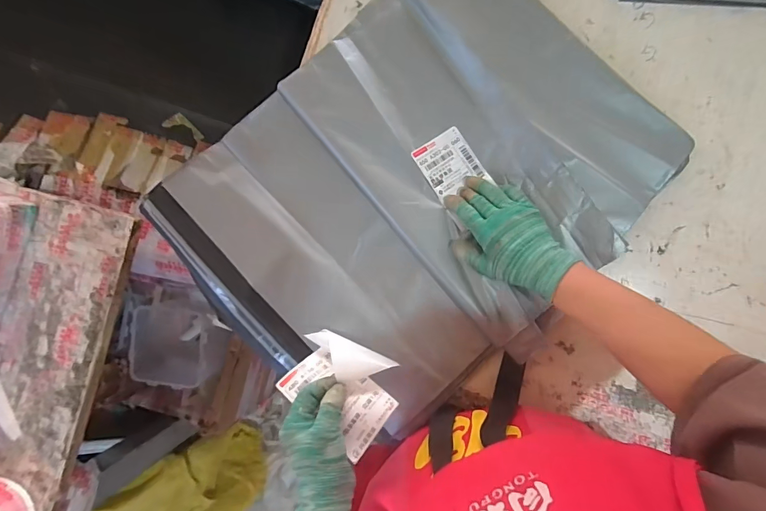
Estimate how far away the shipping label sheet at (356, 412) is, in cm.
46.5
